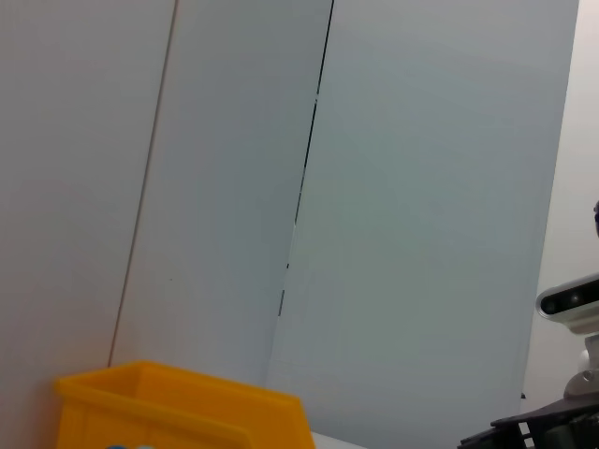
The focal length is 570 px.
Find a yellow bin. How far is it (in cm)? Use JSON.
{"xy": [178, 411], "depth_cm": 46.1}
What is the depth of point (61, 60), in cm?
47.3
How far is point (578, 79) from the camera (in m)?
2.340
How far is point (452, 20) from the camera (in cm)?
96.9
